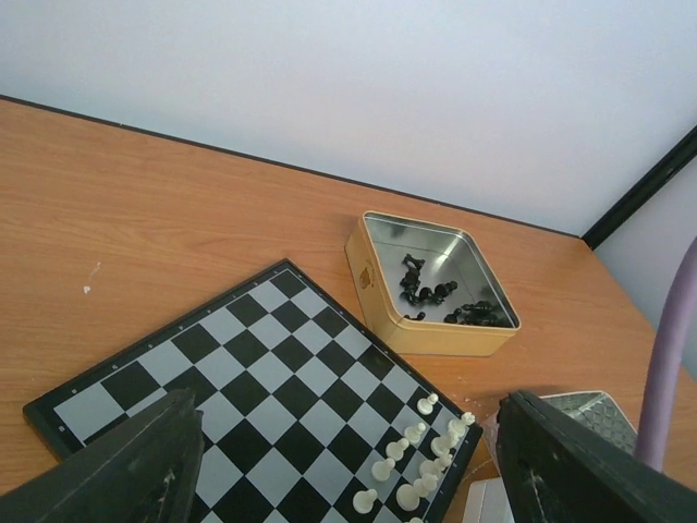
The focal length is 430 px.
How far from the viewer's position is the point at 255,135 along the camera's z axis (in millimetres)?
662

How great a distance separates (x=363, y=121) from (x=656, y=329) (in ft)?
2.287

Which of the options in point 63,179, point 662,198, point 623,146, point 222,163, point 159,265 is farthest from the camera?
point 662,198

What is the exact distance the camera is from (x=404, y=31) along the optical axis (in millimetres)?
582

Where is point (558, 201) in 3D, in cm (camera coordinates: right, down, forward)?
(44.2, -12.8, 87.9)

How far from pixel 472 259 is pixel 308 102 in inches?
13.16

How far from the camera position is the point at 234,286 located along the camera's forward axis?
44.2cm

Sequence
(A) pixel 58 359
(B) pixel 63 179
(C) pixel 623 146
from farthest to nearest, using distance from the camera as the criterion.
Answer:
(C) pixel 623 146 > (B) pixel 63 179 > (A) pixel 58 359

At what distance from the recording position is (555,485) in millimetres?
76

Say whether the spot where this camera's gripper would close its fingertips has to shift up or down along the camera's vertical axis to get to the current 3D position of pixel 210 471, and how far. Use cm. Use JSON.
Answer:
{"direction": "down", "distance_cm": 11.8}

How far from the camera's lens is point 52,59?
540 millimetres

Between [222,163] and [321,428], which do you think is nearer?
[321,428]

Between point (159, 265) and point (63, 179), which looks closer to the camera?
point (159, 265)

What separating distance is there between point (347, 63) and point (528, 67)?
28.3 cm

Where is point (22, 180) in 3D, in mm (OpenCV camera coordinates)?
(-346, -88, 452)

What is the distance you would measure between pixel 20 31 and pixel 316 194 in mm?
416

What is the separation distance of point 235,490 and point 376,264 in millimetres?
274

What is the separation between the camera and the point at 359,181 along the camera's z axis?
0.759 m

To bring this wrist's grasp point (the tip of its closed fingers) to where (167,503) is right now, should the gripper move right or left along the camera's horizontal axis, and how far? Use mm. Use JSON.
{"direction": "left", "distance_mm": 37}

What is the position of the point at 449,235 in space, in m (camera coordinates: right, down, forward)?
(0.153, -0.039, 0.626)

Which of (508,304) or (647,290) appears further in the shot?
(647,290)

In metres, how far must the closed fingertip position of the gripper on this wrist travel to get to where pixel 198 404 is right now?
0.283

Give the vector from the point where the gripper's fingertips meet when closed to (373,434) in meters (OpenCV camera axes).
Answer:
(0.024, 0.119, 0.286)

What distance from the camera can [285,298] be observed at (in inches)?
17.94

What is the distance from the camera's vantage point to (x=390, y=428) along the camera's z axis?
391mm

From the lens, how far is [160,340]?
1.202ft

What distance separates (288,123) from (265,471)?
50.1 centimetres
